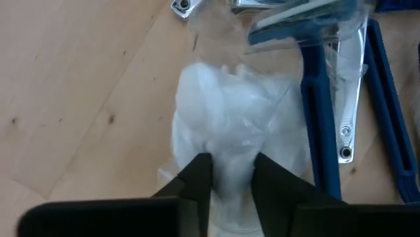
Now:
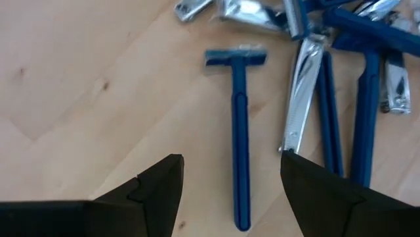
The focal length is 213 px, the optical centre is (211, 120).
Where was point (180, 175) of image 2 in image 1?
on the gripper
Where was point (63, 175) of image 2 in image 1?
hidden
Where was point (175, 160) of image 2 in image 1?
on the gripper
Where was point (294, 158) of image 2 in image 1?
on the gripper
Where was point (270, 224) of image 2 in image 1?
hidden
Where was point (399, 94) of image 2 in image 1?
out of view
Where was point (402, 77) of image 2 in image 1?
out of view
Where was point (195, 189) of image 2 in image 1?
hidden
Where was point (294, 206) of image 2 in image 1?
on the gripper
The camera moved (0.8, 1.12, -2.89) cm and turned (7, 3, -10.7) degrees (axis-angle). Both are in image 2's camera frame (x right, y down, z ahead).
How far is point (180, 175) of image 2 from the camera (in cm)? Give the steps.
Same point in image 1: it moves with the camera, so can't triangulate
Depth ≈ 9.6 cm
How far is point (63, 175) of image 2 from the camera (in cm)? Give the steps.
Same point in image 1: hidden, so can't triangulate
Depth ≈ 12.9 cm
